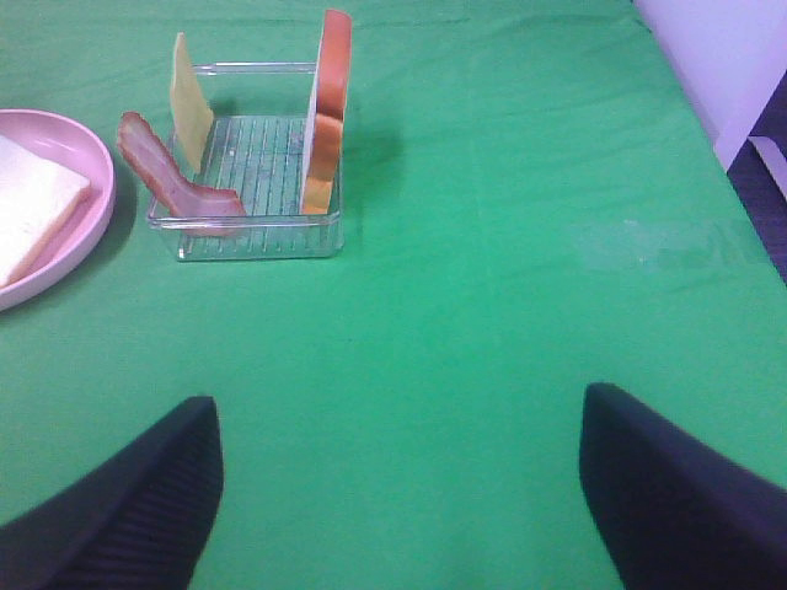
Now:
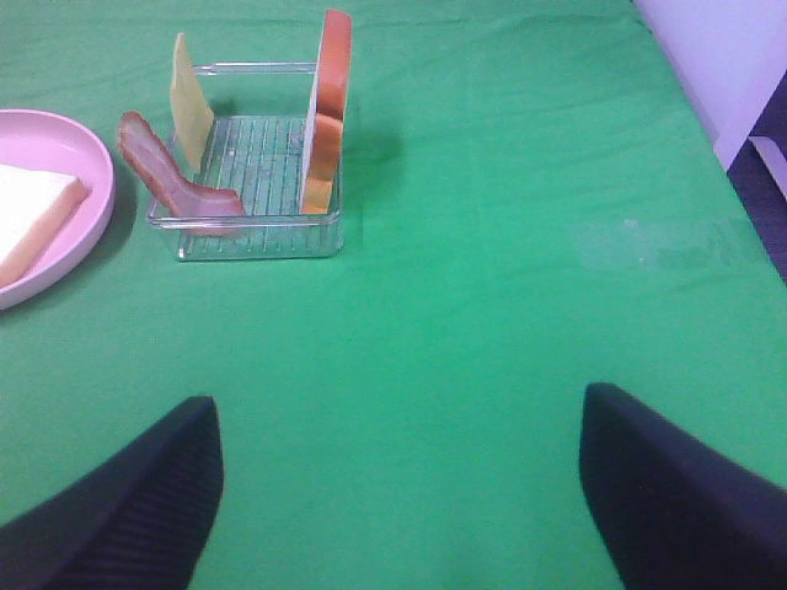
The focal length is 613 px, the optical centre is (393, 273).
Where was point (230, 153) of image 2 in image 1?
[230, 152]
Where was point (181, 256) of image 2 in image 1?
[181, 256]
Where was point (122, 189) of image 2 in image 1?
[122, 190]
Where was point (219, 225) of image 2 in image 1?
[219, 225]
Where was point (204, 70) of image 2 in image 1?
[204, 70]
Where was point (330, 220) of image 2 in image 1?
[330, 220]
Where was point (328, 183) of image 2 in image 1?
[329, 183]
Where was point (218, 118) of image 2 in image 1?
[218, 118]
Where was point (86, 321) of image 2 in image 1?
[87, 321]
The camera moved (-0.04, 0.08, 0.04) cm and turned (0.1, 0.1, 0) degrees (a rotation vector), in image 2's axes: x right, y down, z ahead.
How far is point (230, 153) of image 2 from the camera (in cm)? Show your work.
Match in image 1: (230, 152)
Lens distortion: small
With the camera's turn undone = (230, 152) rotated by (-0.1, -0.1, 0) degrees = (229, 153)
Parallax in x = 229 − 230 = -1 px, too small to triangulate
Depth by eye ≈ 53.7 cm
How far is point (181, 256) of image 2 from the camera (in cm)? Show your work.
Match in image 1: (181, 256)
Lens distortion: small
With the camera's turn undone = (181, 256) rotated by (-0.1, -0.1, 0) degrees = (180, 257)
Parallax in x = 180 − 181 = -1 px, too small to triangulate
Depth by eye ≈ 45.9 cm
